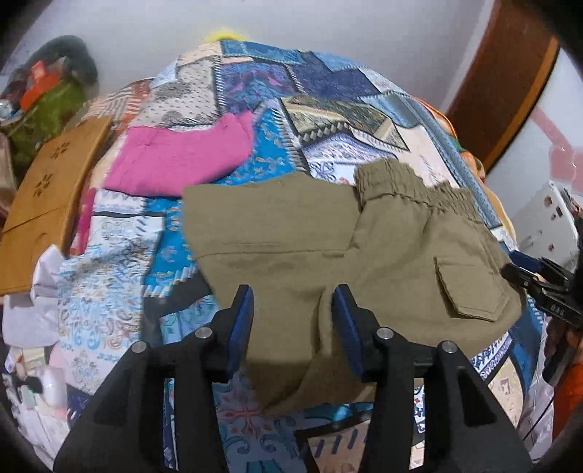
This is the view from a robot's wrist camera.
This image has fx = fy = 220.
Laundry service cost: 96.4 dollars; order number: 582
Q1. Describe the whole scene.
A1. An olive-green piece of clothing lies spread over a surface covered in a colourful patterned cloth, with a folded pink cloth further back. Black gripper fingers reach in from the bottom edge, and another dark mechanical gripper touches the clothing from the right. Assorted clutter and a brown board are along the left side.

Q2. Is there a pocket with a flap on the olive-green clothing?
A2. Yes, the olive-green clothing has a flap pocket.

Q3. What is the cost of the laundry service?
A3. The laundry service costs 96.4 dollars.

Q4. Depth estimate for the point at (242,374), please. (Unit: cm)
A4. The camera is 12.1 cm from the point at (242,374).

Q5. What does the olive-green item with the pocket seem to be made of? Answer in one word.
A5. Fabric

Q6. Let me check the distance from the spot located at (179,160) to the point at (344,189). (Unit: cm)
A6. About 26.6 cm, straight-line.

